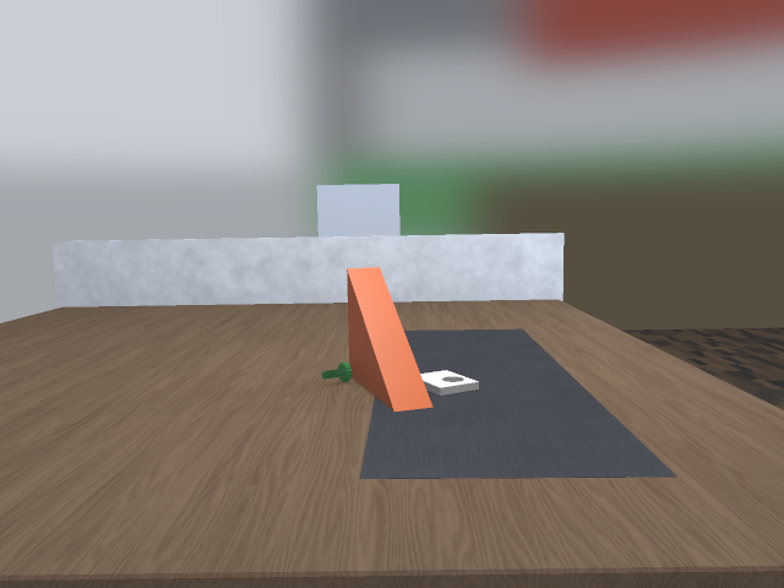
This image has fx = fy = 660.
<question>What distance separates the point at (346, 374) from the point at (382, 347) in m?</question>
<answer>0.081 m</answer>
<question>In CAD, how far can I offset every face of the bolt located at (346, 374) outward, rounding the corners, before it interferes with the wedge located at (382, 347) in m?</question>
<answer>0.008 m</answer>
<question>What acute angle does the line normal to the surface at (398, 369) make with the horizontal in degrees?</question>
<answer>52°</answer>
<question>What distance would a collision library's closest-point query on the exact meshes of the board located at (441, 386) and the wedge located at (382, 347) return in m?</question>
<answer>0.014 m</answer>
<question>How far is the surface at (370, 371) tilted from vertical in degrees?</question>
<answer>0°</answer>
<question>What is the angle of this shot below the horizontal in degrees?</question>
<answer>6°</answer>
